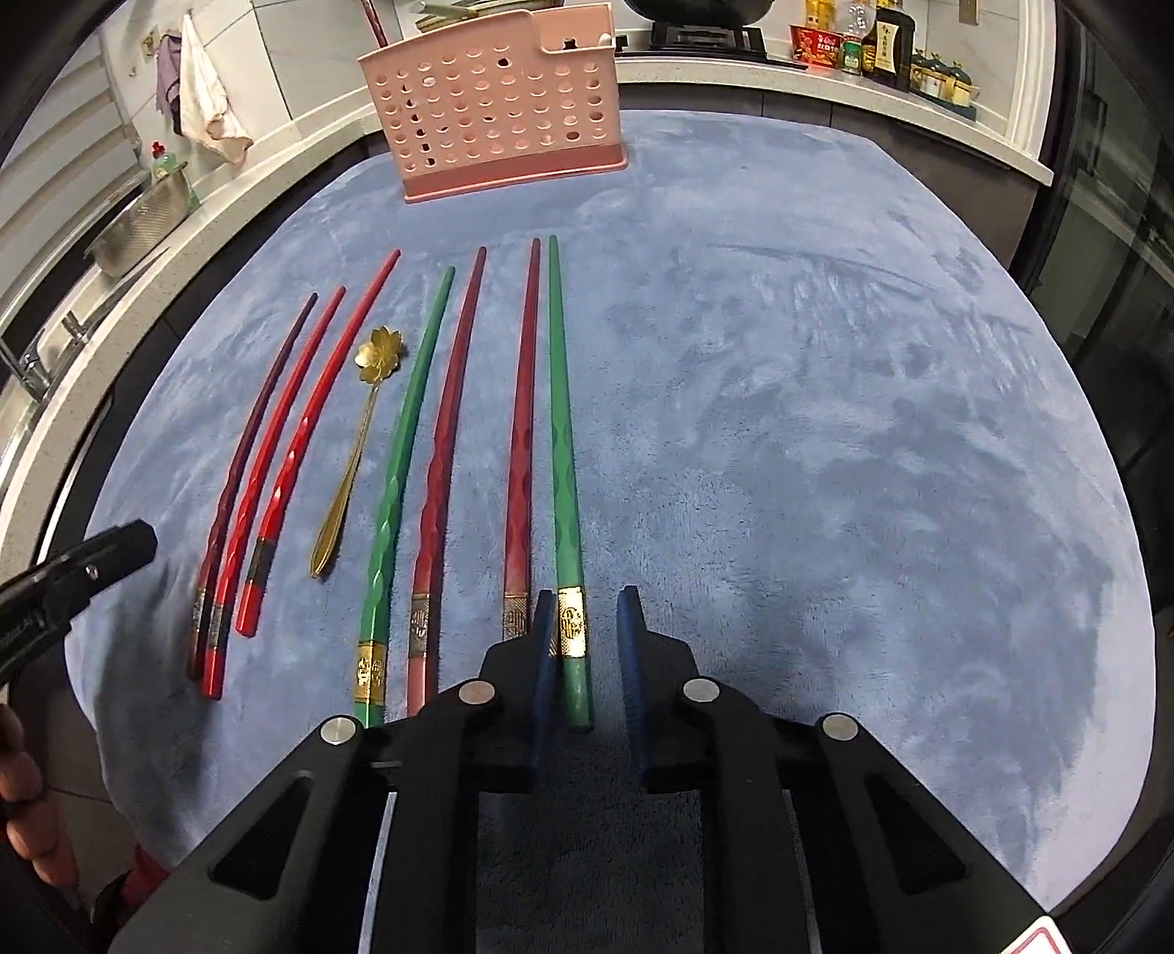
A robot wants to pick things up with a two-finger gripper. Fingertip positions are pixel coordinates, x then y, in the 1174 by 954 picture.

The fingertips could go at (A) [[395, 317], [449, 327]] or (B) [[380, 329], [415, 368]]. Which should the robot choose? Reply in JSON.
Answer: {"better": "B", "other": "misses"}

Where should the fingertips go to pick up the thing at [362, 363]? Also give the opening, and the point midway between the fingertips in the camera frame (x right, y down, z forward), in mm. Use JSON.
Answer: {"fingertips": [[351, 343], [421, 377]], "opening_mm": 63, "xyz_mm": [-98, -63, 191]}

